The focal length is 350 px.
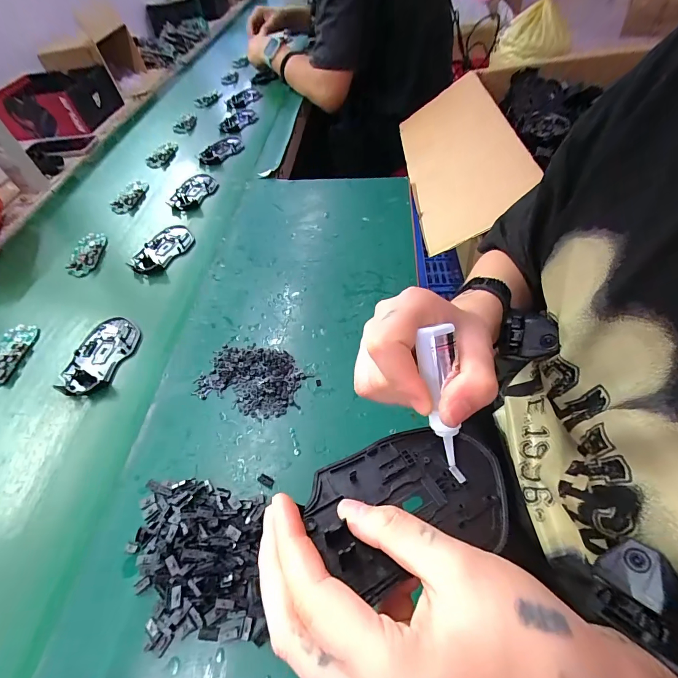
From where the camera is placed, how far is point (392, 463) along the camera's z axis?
0.198 m

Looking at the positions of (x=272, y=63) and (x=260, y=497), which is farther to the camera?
(x=272, y=63)

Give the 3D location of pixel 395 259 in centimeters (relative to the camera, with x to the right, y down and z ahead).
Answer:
(7.9, -11.2, 49.8)

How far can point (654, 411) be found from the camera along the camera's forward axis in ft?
0.653

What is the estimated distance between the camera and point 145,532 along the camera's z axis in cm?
30.2

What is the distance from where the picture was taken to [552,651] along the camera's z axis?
4.91 inches

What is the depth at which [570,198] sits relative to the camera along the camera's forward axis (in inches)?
10.28

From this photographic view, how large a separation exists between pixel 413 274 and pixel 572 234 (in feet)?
0.774

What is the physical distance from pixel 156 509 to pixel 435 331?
0.295 meters

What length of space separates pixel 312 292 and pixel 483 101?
0.568 metres

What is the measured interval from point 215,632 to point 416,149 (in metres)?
0.838

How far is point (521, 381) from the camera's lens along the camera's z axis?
1.278 feet

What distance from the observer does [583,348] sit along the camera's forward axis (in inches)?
9.76

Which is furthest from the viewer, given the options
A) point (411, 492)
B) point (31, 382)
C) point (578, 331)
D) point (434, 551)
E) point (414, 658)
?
point (31, 382)

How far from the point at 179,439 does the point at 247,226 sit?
0.352 metres

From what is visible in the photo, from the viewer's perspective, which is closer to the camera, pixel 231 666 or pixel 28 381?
pixel 231 666

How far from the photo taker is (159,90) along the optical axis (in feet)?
3.395

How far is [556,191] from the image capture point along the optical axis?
0.898ft

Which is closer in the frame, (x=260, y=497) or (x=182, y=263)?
(x=260, y=497)

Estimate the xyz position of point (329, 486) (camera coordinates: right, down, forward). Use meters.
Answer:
(-0.005, 0.080, 0.191)

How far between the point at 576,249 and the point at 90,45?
3.766 ft

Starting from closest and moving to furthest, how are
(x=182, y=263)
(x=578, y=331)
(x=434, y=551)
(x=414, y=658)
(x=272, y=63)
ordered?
1. (x=414, y=658)
2. (x=434, y=551)
3. (x=578, y=331)
4. (x=182, y=263)
5. (x=272, y=63)

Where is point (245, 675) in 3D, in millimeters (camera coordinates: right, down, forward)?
(-66, 238, 249)
